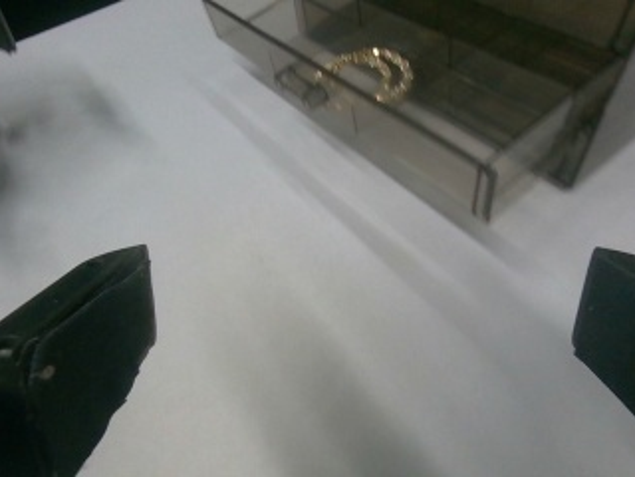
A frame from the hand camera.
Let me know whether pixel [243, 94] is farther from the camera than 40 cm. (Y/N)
N
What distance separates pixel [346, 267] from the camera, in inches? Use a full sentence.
Seen from the camera, pixel [346, 267] lies at a depth of 8.2 in.
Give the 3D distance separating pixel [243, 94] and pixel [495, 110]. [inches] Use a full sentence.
The actual distance between pixel [243, 94] and pixel [495, 110] is close to 6.7 in.
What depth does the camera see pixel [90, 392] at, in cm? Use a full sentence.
Looking through the camera, pixel [90, 392] is about 6.6 cm away.
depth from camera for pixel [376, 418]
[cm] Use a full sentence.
In this image, the depth of pixel [376, 418] is roughly 16.5 cm.
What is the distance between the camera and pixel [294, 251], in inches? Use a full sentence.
In camera coordinates, pixel [294, 251] has a depth of 8.6 in.
